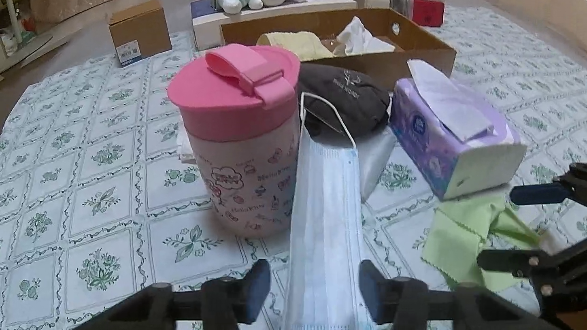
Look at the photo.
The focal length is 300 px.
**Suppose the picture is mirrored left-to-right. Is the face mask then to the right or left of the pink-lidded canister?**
left

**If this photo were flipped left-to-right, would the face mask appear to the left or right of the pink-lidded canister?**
left

